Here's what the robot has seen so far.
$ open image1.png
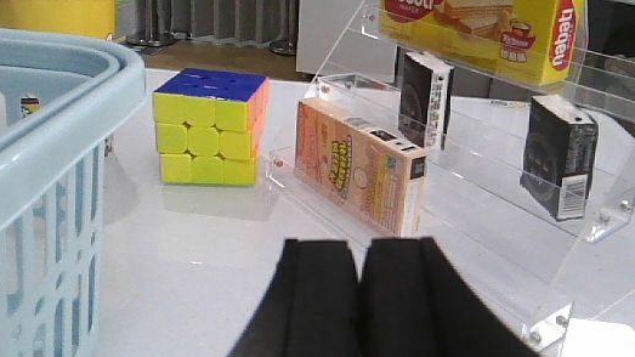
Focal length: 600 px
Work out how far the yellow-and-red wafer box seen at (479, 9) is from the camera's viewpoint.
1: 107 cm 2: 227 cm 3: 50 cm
3
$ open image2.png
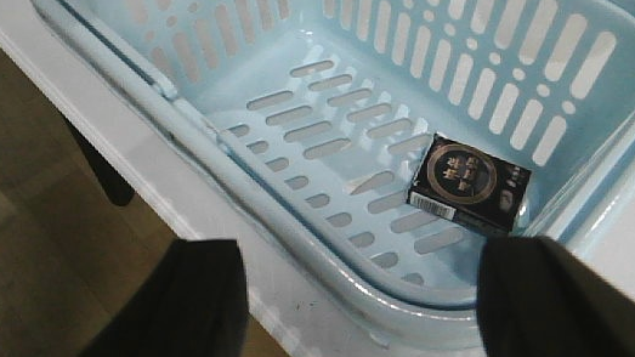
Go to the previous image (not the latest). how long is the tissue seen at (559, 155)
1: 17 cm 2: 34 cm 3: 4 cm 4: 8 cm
4
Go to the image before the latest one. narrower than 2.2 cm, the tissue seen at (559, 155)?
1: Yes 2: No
2
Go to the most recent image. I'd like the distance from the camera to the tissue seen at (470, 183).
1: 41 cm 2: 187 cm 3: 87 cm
1
